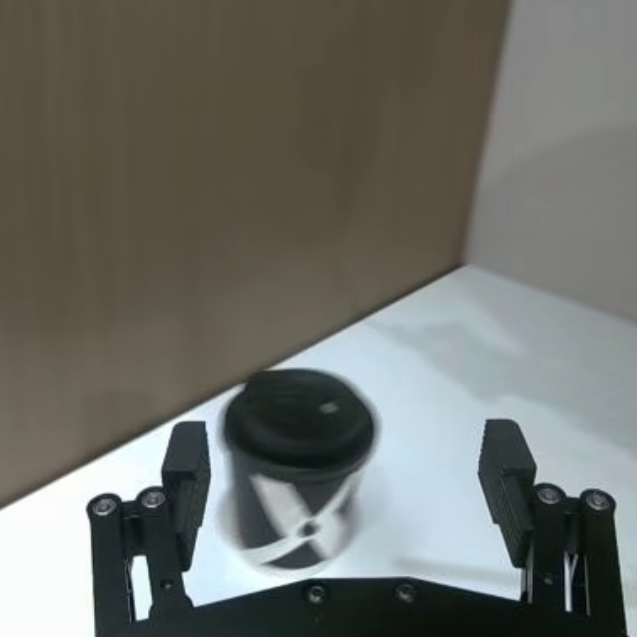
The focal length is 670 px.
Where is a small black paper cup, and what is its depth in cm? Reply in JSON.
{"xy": [299, 430], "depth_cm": 35.6}
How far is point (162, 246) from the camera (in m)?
0.468
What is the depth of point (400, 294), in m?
0.783
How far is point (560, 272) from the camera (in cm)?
81.0
